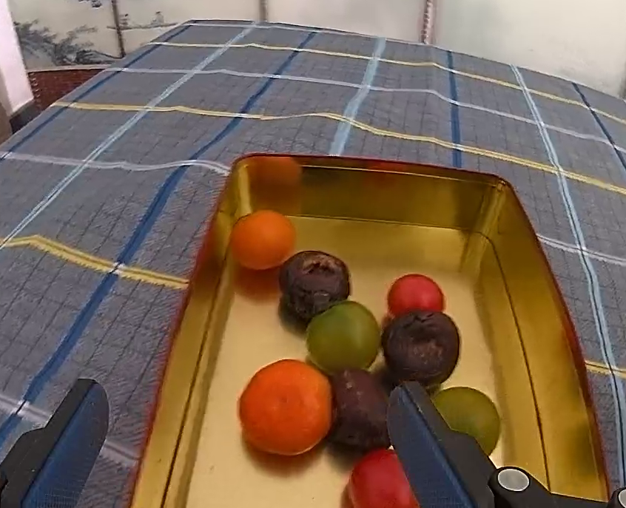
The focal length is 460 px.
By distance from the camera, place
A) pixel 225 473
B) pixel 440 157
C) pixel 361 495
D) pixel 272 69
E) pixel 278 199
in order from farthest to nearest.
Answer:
1. pixel 272 69
2. pixel 440 157
3. pixel 278 199
4. pixel 225 473
5. pixel 361 495

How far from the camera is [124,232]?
285 mm

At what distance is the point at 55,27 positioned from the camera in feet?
4.135

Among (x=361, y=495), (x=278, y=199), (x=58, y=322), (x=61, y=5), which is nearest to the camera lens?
(x=361, y=495)

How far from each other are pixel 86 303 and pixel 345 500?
0.182 metres

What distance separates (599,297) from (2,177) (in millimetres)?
492

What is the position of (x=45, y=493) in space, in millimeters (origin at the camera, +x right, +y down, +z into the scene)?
(-48, 45, 65)

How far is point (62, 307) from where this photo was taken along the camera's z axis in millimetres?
238

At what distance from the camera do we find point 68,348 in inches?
8.58

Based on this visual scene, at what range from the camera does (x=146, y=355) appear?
0.719 feet

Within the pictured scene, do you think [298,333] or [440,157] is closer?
[298,333]

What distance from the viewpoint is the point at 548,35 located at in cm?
81.9

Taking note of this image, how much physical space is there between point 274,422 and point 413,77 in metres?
0.467

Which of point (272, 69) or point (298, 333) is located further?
point (272, 69)

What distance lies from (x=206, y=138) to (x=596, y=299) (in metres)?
0.338

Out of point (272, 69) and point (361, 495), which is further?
point (272, 69)

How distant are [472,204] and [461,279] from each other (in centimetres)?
5.1

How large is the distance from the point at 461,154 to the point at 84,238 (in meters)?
0.316

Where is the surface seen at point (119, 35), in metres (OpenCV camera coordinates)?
(-0.605, -0.724, 1.258)

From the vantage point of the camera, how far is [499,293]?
0.266m

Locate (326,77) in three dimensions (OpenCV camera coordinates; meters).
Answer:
(0.020, -0.204, 0.500)

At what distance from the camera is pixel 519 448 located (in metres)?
0.192

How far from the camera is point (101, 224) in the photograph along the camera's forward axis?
0.283 meters
